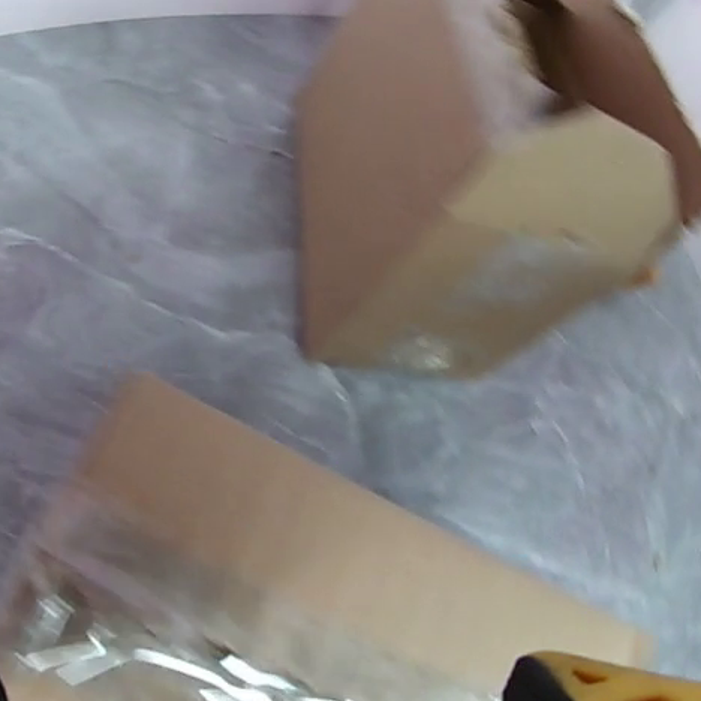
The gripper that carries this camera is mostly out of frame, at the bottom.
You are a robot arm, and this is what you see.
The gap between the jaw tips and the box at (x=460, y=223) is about 209 millimeters.
